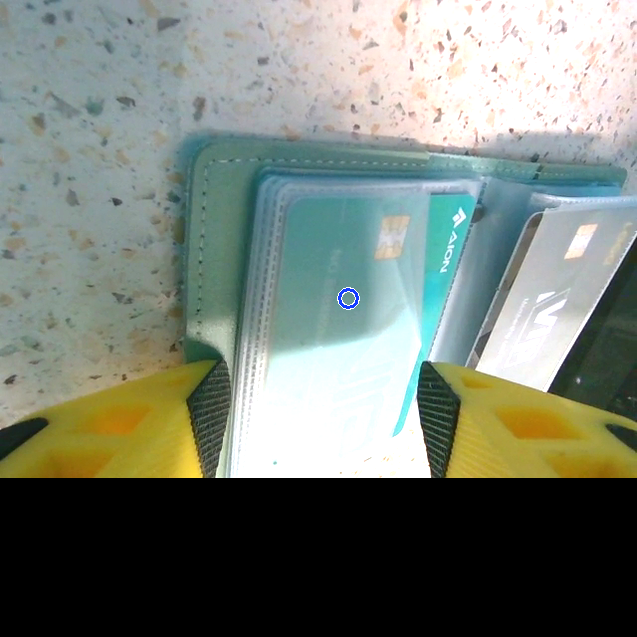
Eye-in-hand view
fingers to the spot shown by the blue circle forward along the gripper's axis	1 cm
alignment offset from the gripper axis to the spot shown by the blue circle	1 cm to the right and 2 cm up
